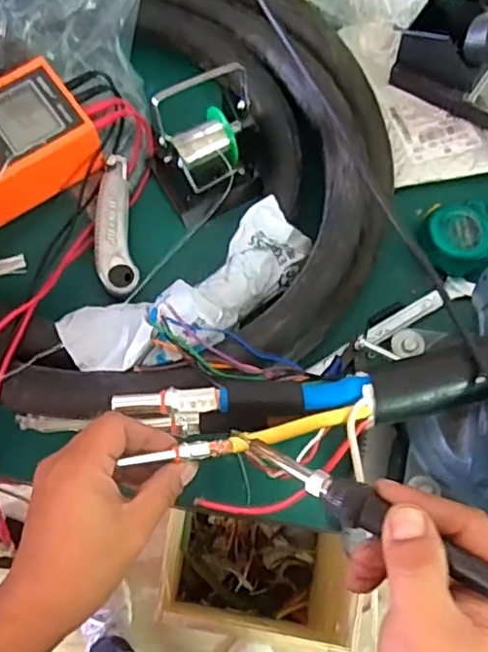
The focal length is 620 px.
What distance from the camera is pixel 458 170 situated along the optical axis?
25.66 inches

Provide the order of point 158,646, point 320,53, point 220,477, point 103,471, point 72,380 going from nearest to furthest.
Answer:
point 103,471
point 72,380
point 220,477
point 320,53
point 158,646

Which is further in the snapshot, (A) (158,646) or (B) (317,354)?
(A) (158,646)

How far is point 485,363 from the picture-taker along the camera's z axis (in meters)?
0.39

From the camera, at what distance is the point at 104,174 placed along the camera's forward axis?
2.019 ft

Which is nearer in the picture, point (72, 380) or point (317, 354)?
point (72, 380)

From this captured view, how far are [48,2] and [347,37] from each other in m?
0.31

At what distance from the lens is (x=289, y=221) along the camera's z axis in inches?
23.35

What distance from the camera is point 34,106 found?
1.983ft

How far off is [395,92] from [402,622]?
0.58m

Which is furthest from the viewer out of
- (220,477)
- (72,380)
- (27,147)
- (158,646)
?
(158,646)

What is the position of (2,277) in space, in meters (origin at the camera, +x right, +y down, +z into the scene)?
(-0.238, -0.047, 0.602)

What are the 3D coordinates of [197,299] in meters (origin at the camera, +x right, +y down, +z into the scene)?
(-0.039, -0.021, 0.513)

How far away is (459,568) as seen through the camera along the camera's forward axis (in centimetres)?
27.0

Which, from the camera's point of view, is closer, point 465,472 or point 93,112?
point 465,472

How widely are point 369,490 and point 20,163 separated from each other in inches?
17.77

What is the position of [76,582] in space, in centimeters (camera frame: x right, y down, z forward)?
(-8.8, 13.4, 30.6)

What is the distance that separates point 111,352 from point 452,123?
430 mm

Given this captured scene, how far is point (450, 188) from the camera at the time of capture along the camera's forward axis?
2.176 ft

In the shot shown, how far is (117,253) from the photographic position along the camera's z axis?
1.922 feet

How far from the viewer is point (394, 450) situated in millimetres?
536

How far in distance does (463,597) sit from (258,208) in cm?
39.0

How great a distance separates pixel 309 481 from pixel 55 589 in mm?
143
